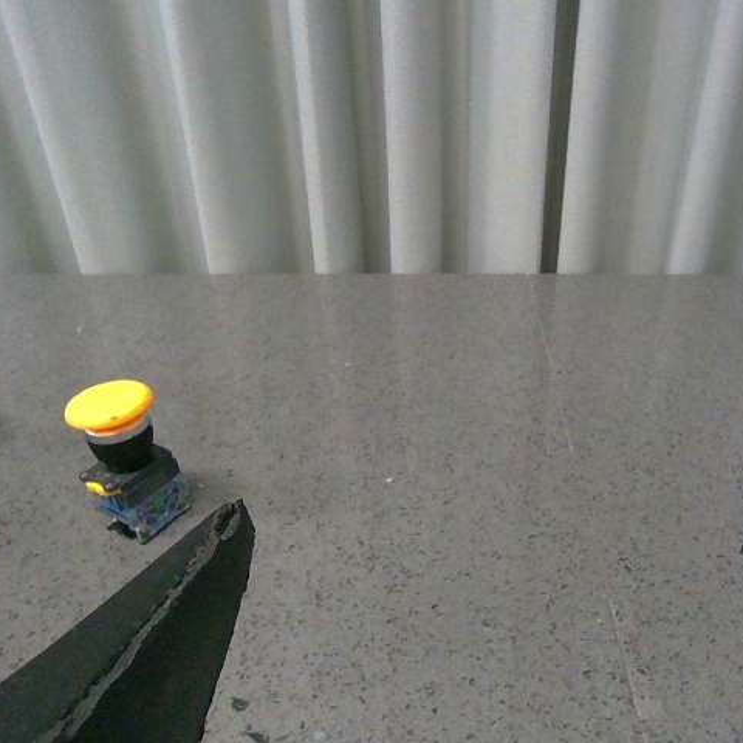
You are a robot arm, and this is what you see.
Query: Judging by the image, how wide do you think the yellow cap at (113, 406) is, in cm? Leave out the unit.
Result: 3.7
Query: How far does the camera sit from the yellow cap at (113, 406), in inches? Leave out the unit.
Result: 11.3
